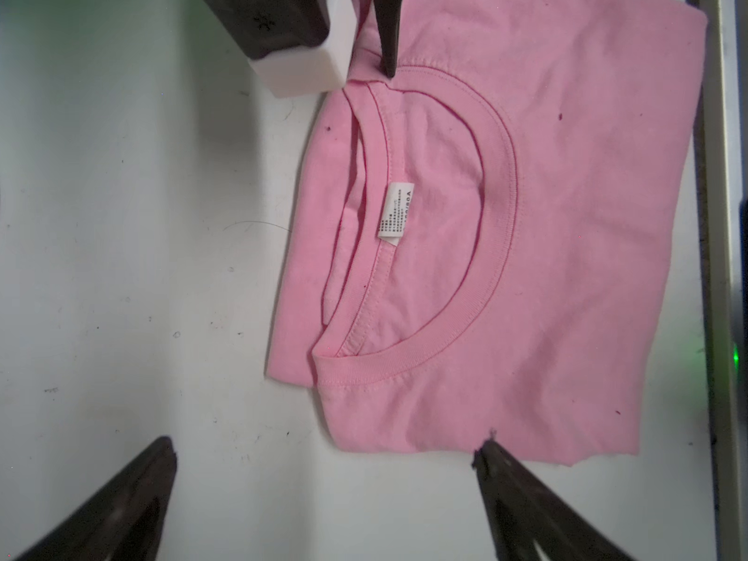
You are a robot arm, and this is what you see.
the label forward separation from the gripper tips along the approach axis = 13.3 cm
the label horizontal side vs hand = right
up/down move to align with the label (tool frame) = up by 3.7 cm
